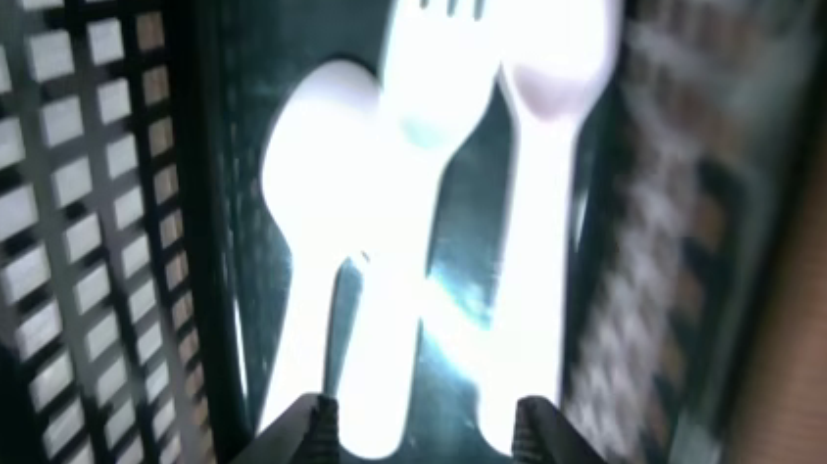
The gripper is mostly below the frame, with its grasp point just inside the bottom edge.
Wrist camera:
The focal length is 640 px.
Query: which way to nudge the arm for the spoon at x=316, y=185, left or right
Result: left
Query: how about the white fork at x=437, y=69, up or down from the gripper axis in the gripper cam?
Result: up
Query: How far above or below the gripper's pointing line does the spoon at x=316, y=185 sit in the in-hand camera in millimetres?
Result: up by 8
Query: how far left-right is the white fork at x=437, y=69 relative to the hand
Report lengths in millimetres.
Result: right by 4
Query: How far into the scene is the spoon at x=316, y=185, counting from the camera in millimetres? Number only.
Result: 167
